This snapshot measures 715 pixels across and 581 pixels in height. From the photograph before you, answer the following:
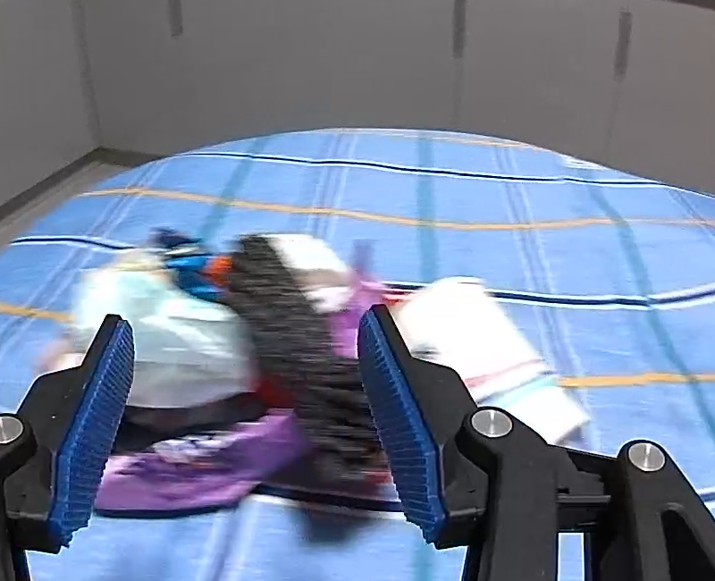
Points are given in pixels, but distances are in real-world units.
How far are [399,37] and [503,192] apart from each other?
1024mm

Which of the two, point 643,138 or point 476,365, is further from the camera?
point 643,138

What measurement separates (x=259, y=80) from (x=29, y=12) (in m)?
0.760

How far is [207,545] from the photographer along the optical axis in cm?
20.1

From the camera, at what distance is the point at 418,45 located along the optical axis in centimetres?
131.5

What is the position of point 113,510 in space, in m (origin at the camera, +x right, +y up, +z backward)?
(-0.095, -0.097, -0.204)

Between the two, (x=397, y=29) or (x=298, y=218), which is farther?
(x=397, y=29)

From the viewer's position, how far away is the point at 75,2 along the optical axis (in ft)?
4.793

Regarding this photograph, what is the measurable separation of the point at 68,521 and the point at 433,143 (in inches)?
20.07

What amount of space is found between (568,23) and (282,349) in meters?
1.303

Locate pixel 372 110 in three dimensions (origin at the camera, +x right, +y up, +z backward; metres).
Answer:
(0.049, 0.486, -1.456)

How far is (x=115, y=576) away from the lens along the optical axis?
178mm

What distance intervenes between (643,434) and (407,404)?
21.8 centimetres

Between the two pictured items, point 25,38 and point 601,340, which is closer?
point 601,340

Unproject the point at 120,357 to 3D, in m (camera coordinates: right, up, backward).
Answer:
(-0.046, -0.015, -0.103)

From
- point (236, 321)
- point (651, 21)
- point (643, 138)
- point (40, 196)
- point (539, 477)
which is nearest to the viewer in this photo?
point (539, 477)

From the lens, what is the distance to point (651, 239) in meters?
0.380

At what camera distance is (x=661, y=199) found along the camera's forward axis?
0.425 m

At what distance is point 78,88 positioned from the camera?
5.260 ft

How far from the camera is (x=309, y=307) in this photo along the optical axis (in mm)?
213

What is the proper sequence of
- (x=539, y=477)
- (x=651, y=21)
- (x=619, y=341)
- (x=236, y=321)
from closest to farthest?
(x=539, y=477), (x=236, y=321), (x=619, y=341), (x=651, y=21)

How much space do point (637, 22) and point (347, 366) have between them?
4.405 ft

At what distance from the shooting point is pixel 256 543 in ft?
0.678
